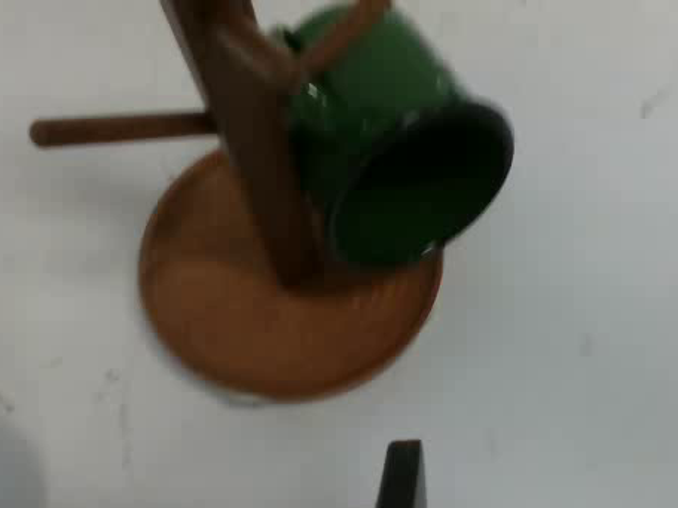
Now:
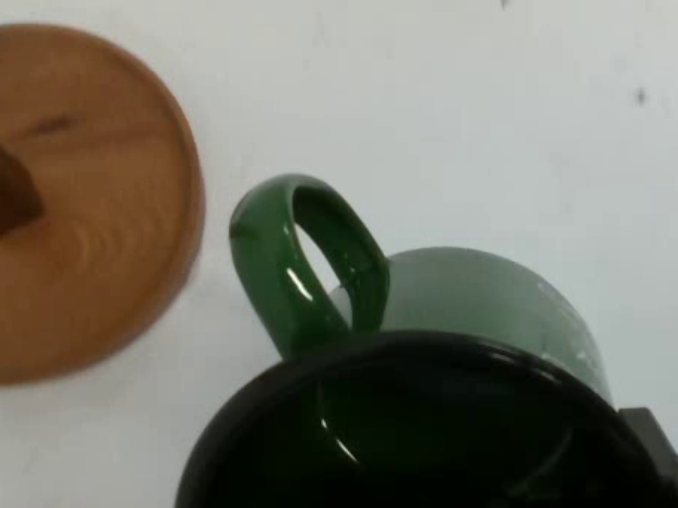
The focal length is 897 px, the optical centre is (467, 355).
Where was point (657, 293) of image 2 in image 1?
out of view
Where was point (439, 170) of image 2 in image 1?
[612, 258]
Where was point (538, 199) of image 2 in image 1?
out of view
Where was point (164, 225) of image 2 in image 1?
[415, 296]
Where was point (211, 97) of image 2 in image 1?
hidden
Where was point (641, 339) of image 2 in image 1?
out of view
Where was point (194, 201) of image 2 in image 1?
[435, 279]
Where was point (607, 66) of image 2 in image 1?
out of view
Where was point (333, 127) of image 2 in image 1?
[529, 227]
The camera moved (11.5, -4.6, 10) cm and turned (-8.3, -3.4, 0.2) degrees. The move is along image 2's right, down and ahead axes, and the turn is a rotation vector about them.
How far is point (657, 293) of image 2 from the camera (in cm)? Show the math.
Same point in image 1: out of view, so can't triangulate
Estimated depth ≈ 34.4 cm
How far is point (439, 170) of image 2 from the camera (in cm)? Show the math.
Same point in image 1: (612, 258)
Lens distortion: small
Corrected for the turn = (612, 258) rotated by (8.3, 3.4, -0.2) degrees = (671, 121)
Parallax in x = 671 − 439 = 232 px
Pixels from centre = 671 − 467 = 204 px
Depth = (focal length × move right − pixels from centre × move ahead) / parallax = (897 × 11.5 − 204 × 10) / 232 = (10315.5 − 2040) / 232 = 8275.5 / 232 = 35.7 cm
